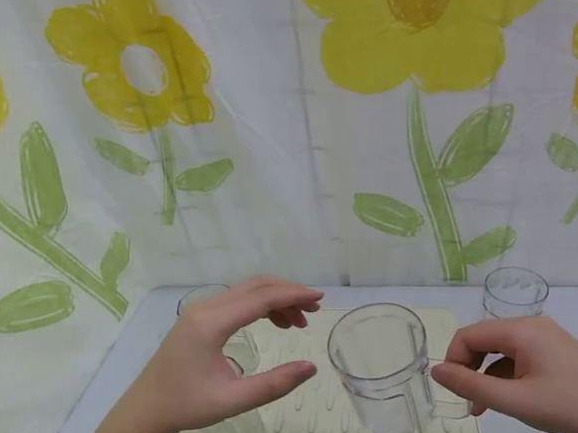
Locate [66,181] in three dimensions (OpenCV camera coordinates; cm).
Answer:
(-26.8, -4.6, 63.0)

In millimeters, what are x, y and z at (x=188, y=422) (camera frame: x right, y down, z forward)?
(-69, 159, 331)

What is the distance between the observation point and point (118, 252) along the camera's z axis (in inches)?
28.61

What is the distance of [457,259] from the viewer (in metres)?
0.714

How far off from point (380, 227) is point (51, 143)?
43.3 centimetres

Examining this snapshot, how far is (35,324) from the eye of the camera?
1.849 ft

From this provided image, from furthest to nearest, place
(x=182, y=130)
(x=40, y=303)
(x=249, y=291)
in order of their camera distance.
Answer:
1. (x=182, y=130)
2. (x=40, y=303)
3. (x=249, y=291)

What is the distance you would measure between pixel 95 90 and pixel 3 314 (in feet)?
0.968

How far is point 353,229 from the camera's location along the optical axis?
71.0 centimetres

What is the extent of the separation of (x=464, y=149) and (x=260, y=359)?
1.380ft

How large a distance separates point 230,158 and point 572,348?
49.2cm

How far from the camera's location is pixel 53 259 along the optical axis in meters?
0.607

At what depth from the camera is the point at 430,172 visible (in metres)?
0.639

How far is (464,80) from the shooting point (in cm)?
55.4

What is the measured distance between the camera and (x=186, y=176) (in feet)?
2.226

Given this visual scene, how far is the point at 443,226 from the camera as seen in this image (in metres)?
0.684

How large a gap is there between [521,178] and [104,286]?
23.78 inches

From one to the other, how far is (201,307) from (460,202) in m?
0.442

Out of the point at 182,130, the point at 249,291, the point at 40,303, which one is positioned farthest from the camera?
the point at 182,130

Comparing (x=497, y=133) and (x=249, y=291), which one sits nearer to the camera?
(x=249, y=291)

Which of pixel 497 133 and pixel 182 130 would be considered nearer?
pixel 497 133

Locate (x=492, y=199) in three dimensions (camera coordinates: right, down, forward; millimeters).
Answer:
(285, -27, 634)

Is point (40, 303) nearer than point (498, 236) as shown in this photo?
Yes
